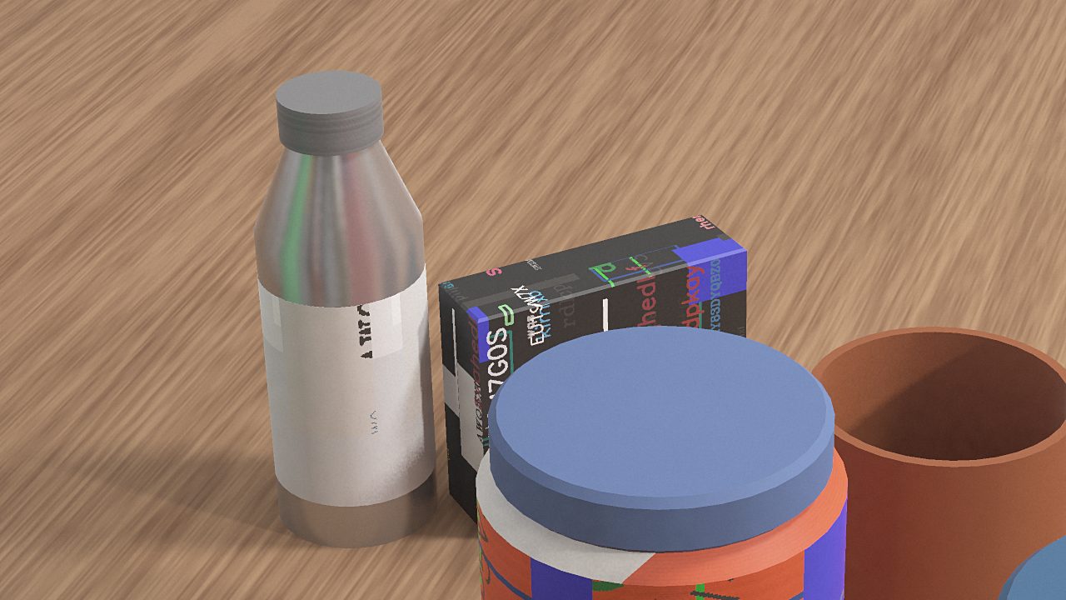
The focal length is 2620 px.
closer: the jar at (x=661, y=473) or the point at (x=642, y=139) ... the jar at (x=661, y=473)
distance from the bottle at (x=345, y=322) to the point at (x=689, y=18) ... 0.427 meters
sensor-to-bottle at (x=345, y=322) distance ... 0.752 meters
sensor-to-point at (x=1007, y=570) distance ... 0.694 meters
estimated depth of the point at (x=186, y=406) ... 0.865 meters
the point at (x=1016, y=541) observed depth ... 0.690 meters
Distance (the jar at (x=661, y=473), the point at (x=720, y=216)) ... 0.395 meters
